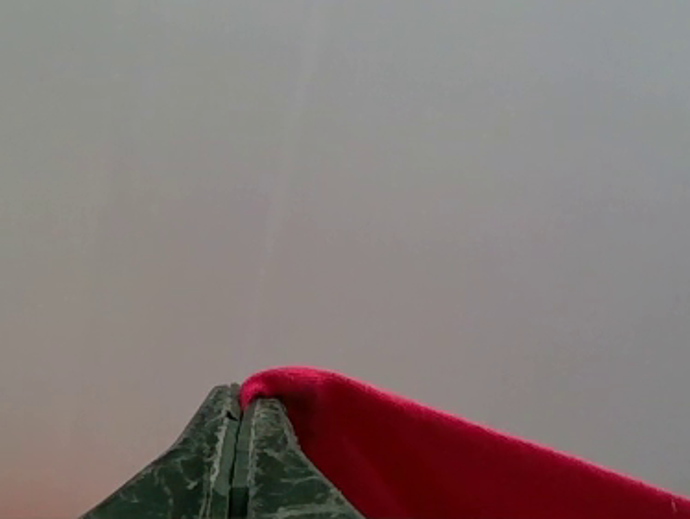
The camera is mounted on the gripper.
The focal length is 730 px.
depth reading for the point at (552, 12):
82 centimetres
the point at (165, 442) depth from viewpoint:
82 centimetres
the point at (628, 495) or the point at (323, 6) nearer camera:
the point at (628, 495)
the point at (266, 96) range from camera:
77 centimetres
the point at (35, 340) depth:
77 centimetres
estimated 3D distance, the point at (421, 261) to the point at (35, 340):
44 centimetres
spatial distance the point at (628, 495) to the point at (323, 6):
70 centimetres
